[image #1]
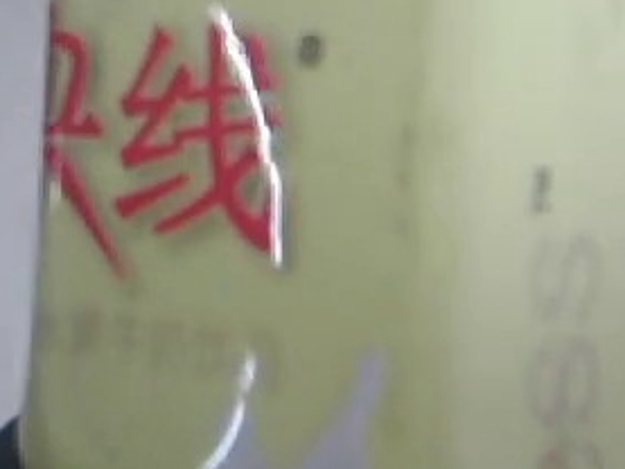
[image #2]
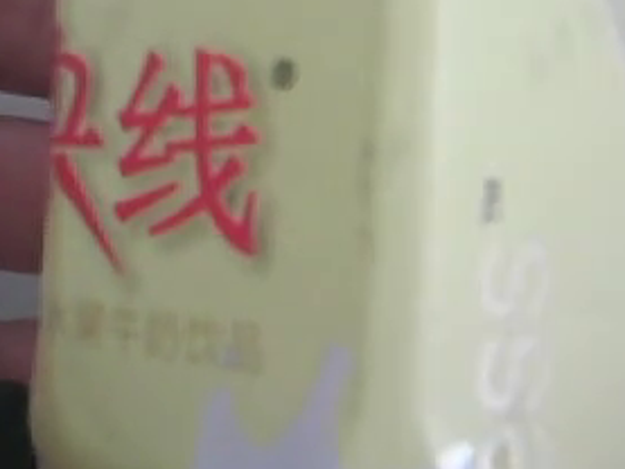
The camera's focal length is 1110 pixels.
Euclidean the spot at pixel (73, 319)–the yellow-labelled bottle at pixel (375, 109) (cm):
3
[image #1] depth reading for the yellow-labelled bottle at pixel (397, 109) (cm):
7
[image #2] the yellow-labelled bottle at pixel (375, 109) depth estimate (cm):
8
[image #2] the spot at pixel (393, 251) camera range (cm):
8
